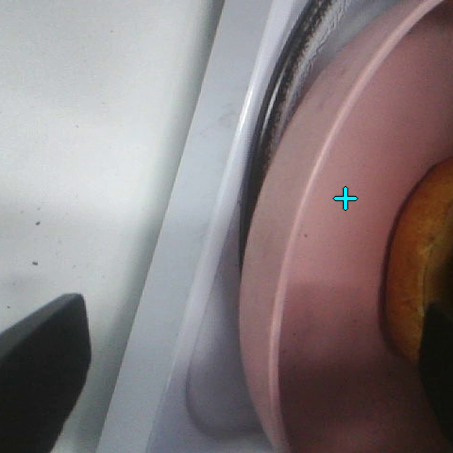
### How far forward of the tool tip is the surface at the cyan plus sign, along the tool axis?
Approx. 2.8 in.

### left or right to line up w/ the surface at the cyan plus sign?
Right.

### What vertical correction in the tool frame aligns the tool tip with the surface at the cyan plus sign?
0.4 in up.

